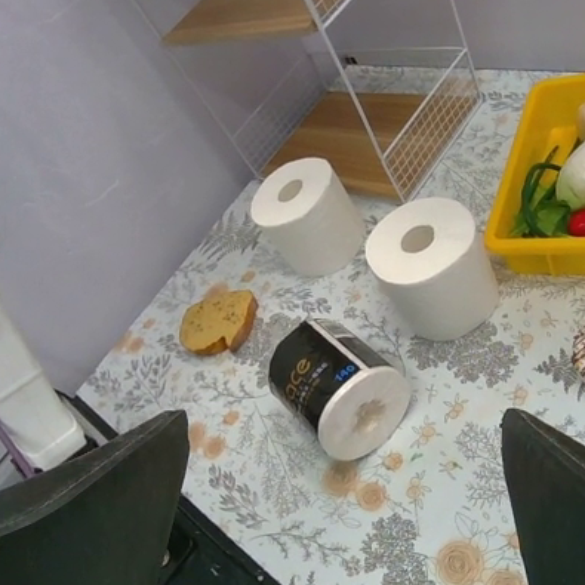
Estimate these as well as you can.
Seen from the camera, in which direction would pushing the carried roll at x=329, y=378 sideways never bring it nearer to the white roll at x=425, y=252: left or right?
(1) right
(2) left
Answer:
(2)
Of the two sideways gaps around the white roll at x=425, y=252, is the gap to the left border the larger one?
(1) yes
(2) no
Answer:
(1)
